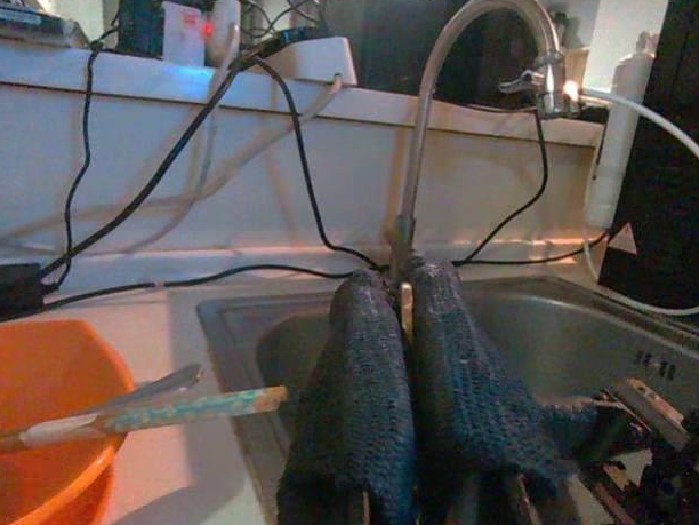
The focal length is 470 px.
Weighing point <230, 172> against point <540, 151> for camera distance, the nearer is point <230, 172>.
Of point <9, 283> and point <666, 111>, the one with the larger depth is point <666, 111>.
The scene depth at point <37, 111> is 41.6 centimeters.
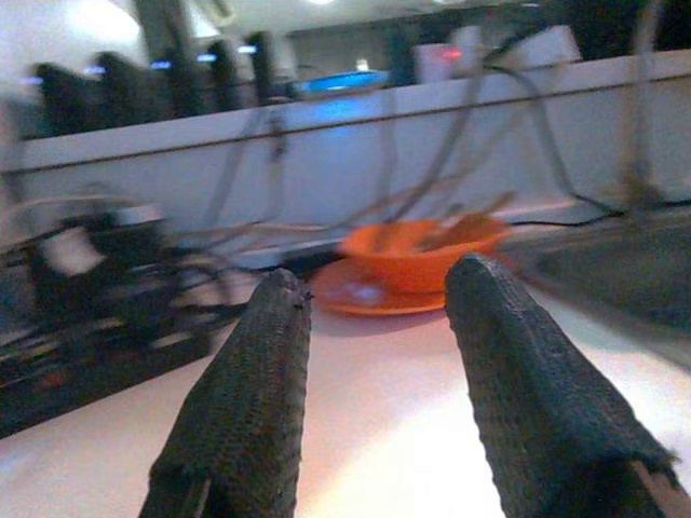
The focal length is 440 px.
Weighing point <491, 433> against point <539, 273> for camera distance, the nearer is point <491, 433>.
Of point <21, 26> and point <167, 352>, the one with the larger depth is point <21, 26>.
The scene depth at point <385, 175> is 61.9 centimeters.
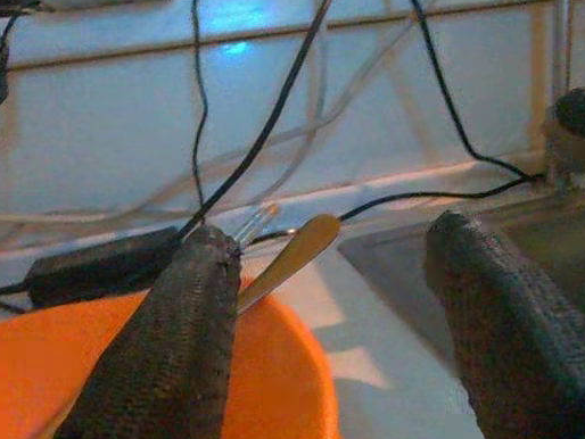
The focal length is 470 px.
Weighing point <322, 415> against point <487, 314> for camera distance, the nearer is point <487, 314>.
Of point <443, 370> and point <351, 200>, the one with the larger depth is point <351, 200>.
The scene depth at point <402, 206> is 48.6 centimeters.
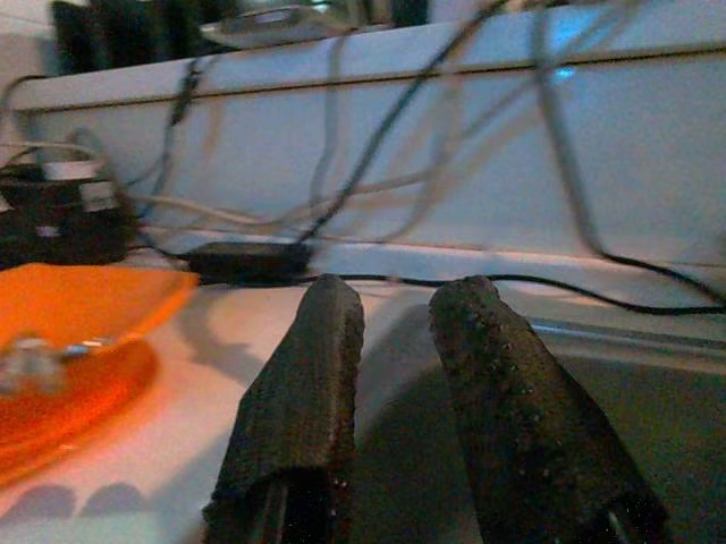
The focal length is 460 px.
Weighing point <390, 68> against point <296, 331> for camera distance, the nearer is point <296, 331>.
Of point <120, 506> and point <175, 393>, the one with the larger depth is point <175, 393>.
The scene depth at point <385, 75> is 40.2 centimeters.
